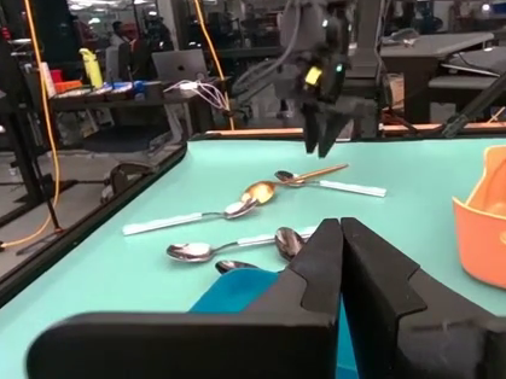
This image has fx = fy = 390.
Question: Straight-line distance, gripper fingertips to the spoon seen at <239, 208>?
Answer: The straight-line distance between the gripper tips and the spoon seen at <239, 208> is 16.7 in.

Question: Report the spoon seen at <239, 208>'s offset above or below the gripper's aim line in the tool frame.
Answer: The gripper's vertical error to the spoon seen at <239, 208>, expressed in its own frame, is 6.9 in down.

